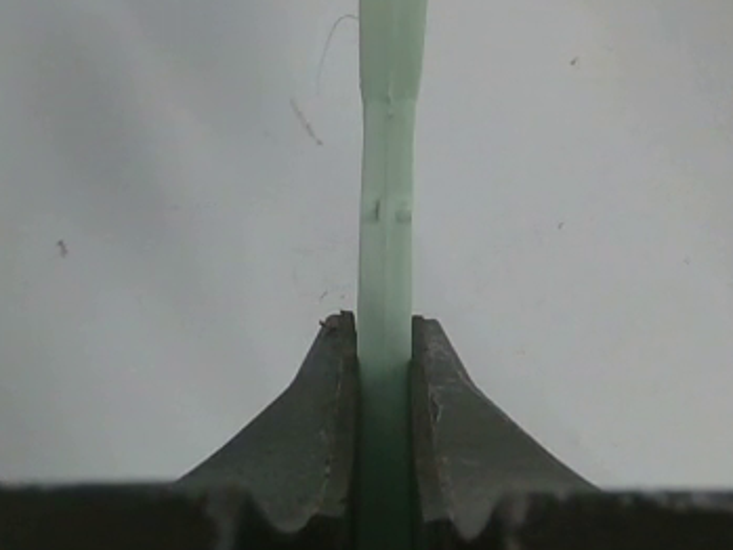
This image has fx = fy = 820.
the depth at the surface at (704,370)?
35.7 centimetres
What's the distance from my viewpoint to the surface at (166,467)?
42.1 centimetres
Who's farther from the camera here, the surface at (47,467) or the surface at (440,95)?
the surface at (47,467)
Which sits further from the lens, the surface at (503,34) or the surface at (164,357)?
the surface at (164,357)
How far into the scene is the surface at (171,200), counting from the camera?
39.4 centimetres
Based on this photo, what's the distance between the surface at (704,370) and the surface at (503,34)?
17.1 centimetres
